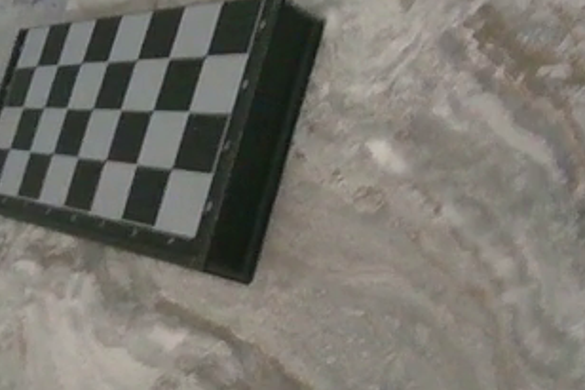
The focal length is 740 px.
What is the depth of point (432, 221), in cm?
38.5
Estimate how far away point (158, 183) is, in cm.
49.5
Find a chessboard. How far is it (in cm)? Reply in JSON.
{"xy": [141, 130], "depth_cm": 52.6}
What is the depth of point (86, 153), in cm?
57.1
